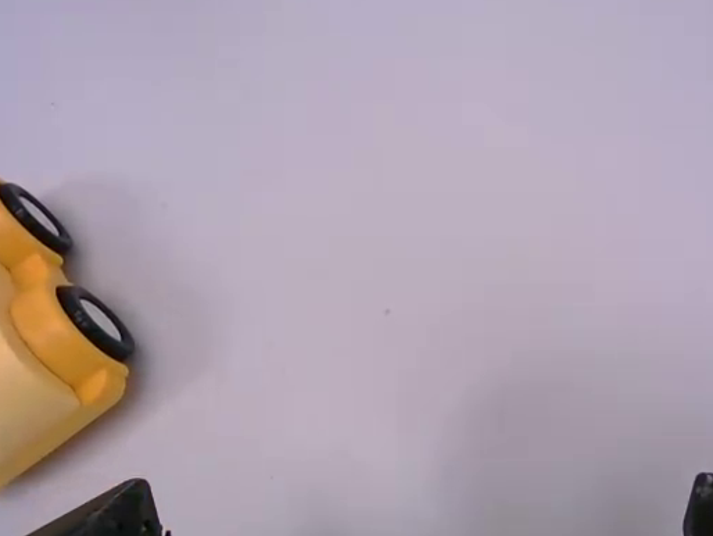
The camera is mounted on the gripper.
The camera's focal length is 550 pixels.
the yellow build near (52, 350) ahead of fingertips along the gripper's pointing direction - 5.3 centimeters.
